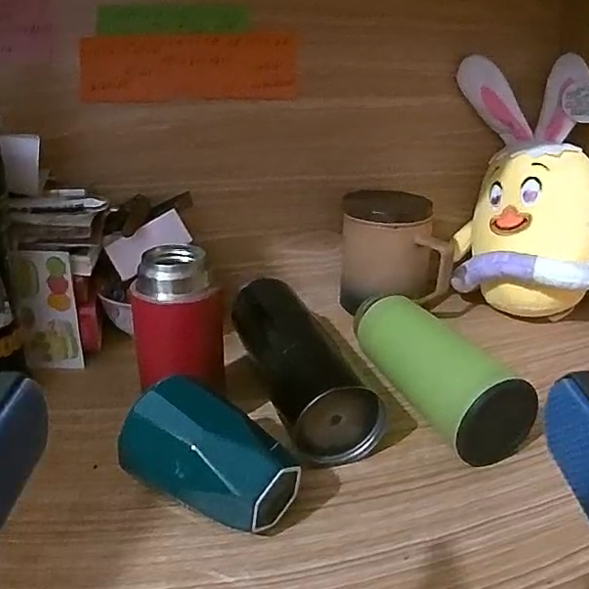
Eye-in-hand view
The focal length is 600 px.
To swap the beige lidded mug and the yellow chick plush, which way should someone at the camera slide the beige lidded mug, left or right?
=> Right.
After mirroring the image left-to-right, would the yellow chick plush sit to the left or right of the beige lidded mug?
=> Left.
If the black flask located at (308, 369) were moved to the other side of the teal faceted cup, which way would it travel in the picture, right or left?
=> Left.
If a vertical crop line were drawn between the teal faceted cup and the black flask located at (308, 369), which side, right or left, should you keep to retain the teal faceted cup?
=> Left.
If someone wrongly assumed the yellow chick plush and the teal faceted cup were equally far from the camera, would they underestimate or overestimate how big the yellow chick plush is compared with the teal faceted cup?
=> Underestimate.
